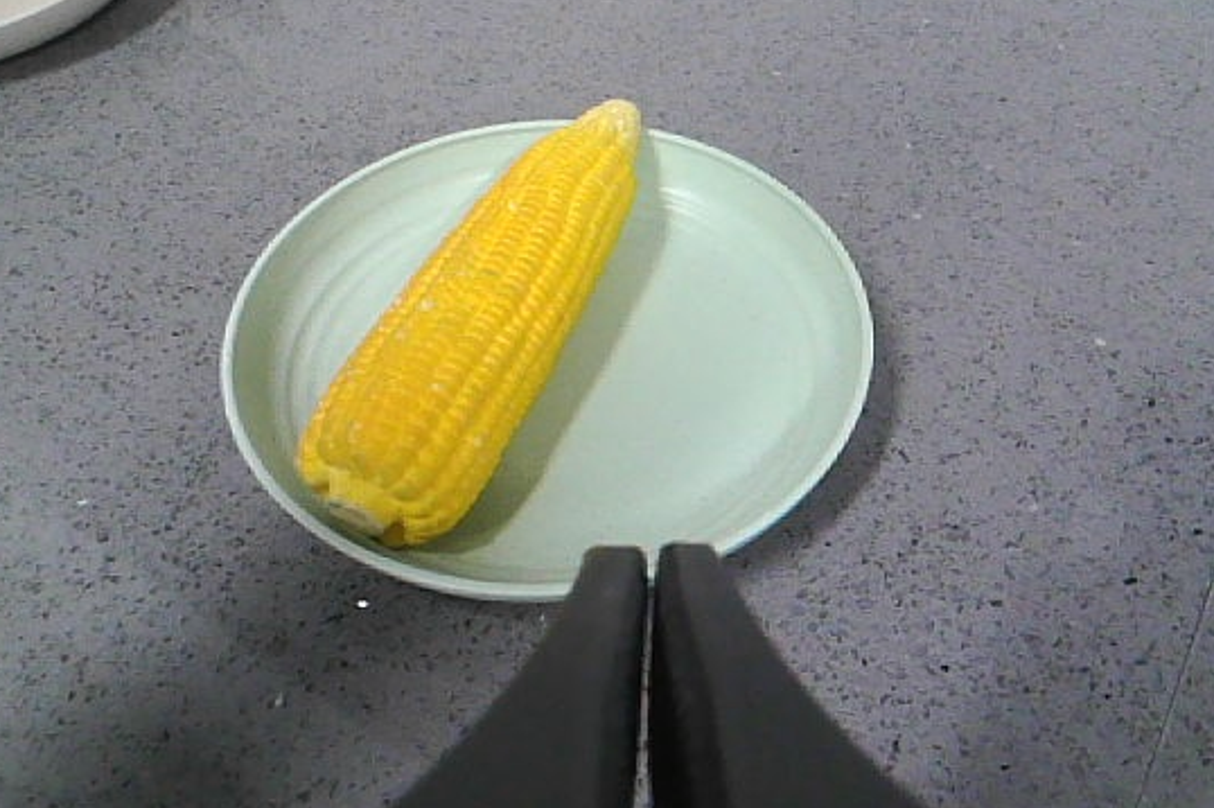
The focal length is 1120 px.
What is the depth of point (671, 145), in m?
0.39
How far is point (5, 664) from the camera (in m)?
0.27
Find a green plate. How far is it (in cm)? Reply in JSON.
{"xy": [702, 400], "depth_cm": 32.3}
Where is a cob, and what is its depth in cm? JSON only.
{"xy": [416, 418], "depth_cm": 28.4}
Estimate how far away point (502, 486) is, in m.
0.30
